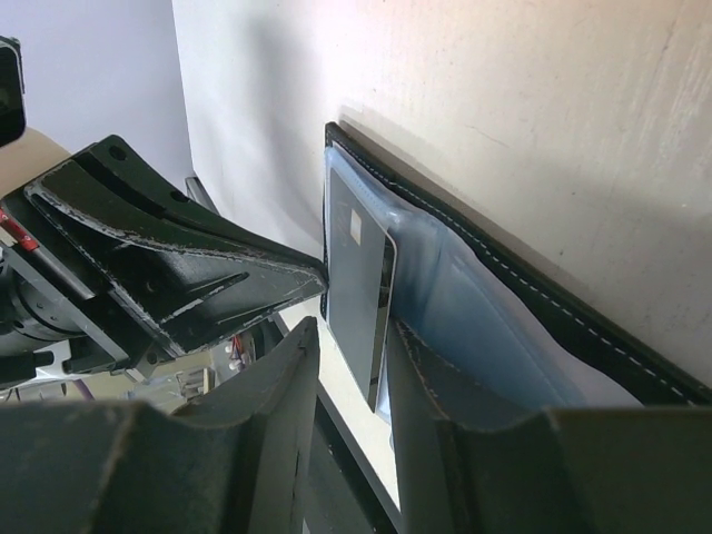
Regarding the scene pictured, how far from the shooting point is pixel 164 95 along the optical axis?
620 mm

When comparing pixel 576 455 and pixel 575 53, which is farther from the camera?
pixel 575 53

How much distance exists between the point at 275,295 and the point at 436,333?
99mm

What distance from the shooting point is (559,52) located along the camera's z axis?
0.284 feet

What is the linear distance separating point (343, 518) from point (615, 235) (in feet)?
0.836

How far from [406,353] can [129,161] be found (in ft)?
0.539

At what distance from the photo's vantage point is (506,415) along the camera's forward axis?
6.9 centimetres

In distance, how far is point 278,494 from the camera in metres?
0.067

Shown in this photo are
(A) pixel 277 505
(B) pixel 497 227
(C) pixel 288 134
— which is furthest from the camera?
(C) pixel 288 134

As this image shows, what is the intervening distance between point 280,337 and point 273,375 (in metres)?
0.262

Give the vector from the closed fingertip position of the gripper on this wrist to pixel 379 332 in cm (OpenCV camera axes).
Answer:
(0.9, 0.3, 0.0)

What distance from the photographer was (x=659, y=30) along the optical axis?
0.070 meters

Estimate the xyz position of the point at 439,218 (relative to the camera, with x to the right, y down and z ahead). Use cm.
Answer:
(2.3, -1.5, 12.3)

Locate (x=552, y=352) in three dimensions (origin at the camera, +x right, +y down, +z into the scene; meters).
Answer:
(0.041, 0.017, 0.091)

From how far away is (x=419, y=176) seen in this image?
137mm

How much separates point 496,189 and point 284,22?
16.3cm

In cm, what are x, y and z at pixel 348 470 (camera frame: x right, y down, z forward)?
(-0.5, 11.8, 25.8)

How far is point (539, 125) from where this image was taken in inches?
3.71

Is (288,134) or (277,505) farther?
(288,134)

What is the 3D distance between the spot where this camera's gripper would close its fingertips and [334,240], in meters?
0.040

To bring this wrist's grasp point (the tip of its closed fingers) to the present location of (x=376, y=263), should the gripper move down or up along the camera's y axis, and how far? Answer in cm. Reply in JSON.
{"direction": "up", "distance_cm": 2.1}

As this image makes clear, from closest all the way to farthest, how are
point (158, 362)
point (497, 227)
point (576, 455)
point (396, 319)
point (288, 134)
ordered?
point (576, 455), point (497, 227), point (396, 319), point (158, 362), point (288, 134)

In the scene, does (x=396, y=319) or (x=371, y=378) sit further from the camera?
(x=371, y=378)

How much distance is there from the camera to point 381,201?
130 mm

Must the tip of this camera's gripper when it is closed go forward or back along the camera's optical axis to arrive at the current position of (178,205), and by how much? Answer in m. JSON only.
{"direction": "forward", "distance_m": 0.050}

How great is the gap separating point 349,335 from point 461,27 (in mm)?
116

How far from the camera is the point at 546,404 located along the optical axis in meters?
0.090
